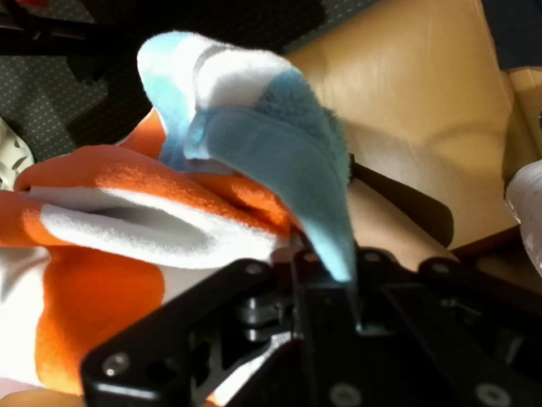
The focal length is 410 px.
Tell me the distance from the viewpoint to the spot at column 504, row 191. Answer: Estimated at 755 millimetres.
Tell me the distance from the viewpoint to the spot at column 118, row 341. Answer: Estimated at 90 millimetres.
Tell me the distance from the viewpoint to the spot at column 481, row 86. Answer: Estimated at 715 millimetres.
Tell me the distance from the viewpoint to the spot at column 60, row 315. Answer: Estimated at 165 millimetres.
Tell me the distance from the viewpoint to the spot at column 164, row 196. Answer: Estimated at 160 millimetres.
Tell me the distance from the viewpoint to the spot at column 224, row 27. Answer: Estimated at 1179 millimetres.
